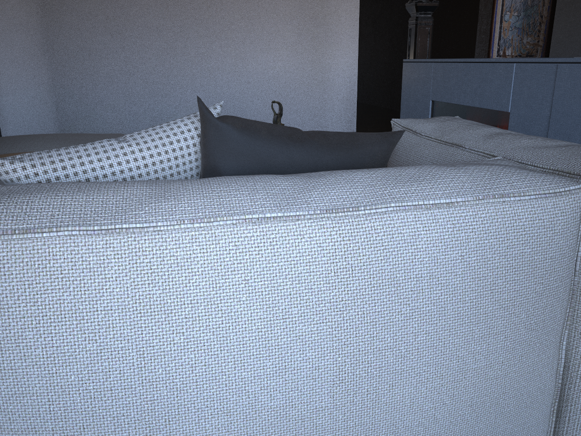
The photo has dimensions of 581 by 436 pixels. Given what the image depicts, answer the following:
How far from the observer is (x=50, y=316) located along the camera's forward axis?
69 centimetres

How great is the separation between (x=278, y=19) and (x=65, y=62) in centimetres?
231

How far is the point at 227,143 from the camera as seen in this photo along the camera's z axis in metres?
0.98

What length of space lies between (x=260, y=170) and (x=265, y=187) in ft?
0.65

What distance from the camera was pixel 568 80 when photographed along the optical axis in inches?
87.8

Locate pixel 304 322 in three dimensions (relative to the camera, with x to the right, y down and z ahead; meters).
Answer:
(0.02, 0.15, 0.76)

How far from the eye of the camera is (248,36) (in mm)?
5558

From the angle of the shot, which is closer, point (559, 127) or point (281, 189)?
point (281, 189)

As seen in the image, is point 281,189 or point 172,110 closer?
point 281,189

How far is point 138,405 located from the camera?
0.73m

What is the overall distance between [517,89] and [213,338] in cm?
239

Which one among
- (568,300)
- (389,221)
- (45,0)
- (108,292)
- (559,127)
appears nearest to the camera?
(108,292)

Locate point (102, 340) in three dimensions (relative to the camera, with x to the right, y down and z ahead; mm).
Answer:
(-262, 166, 704)

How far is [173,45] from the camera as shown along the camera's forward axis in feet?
17.8

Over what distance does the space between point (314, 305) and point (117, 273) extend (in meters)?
0.29

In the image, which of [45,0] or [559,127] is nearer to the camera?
[559,127]

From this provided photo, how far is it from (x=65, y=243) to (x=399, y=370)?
0.54m

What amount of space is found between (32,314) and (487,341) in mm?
703

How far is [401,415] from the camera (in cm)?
83

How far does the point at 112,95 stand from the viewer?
5.45 m

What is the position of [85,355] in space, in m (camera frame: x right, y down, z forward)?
(-0.29, 0.19, 0.70)

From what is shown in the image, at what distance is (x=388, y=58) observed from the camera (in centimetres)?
871

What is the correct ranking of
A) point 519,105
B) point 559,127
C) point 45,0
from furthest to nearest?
point 45,0
point 519,105
point 559,127
